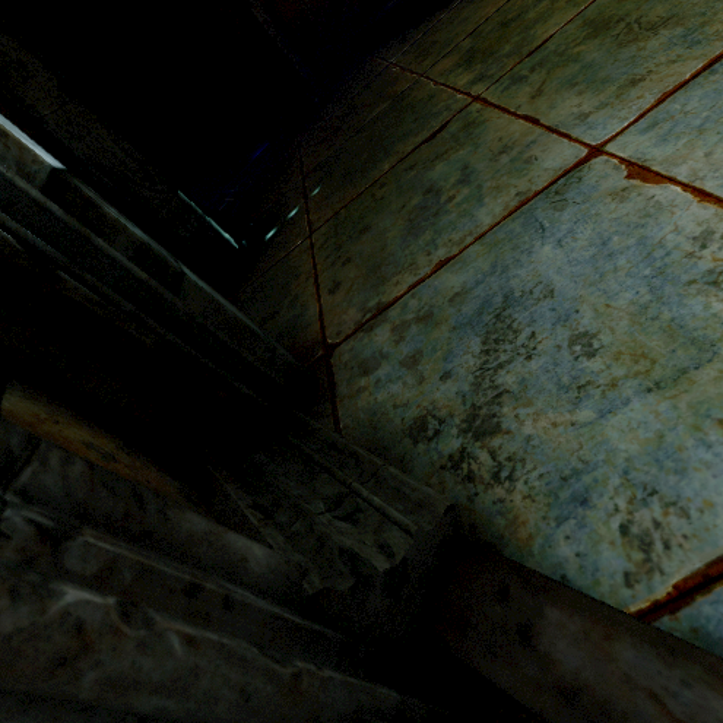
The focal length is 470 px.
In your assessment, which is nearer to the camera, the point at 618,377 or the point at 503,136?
the point at 618,377

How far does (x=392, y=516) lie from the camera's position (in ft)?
2.94

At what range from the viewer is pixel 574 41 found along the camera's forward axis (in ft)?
6.29

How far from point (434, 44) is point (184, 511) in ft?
13.0

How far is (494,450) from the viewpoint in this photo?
1.01 meters

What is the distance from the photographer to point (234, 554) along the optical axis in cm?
68

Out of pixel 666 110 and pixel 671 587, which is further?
pixel 666 110

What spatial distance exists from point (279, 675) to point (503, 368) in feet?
2.59

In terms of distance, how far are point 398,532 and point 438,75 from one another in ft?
9.83

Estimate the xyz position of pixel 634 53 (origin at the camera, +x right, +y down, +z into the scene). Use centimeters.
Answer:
(100, -112, 156)

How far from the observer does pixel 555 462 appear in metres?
0.91

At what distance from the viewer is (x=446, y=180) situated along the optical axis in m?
1.92

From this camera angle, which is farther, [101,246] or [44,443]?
[101,246]

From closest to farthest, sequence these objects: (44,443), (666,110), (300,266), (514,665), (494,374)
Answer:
(44,443)
(514,665)
(494,374)
(666,110)
(300,266)

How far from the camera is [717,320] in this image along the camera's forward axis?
85cm

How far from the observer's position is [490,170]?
5.68 ft

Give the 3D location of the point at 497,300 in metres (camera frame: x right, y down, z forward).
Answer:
(0.38, -0.18, 1.28)

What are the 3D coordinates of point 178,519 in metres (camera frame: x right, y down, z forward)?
(-0.23, 0.20, 0.63)

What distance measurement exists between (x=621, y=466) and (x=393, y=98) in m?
3.19

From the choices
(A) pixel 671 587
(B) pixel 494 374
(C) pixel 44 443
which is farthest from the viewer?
(B) pixel 494 374

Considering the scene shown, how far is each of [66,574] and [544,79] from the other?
7.46 feet

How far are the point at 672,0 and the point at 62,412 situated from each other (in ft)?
7.87

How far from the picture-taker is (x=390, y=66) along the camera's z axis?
3922mm
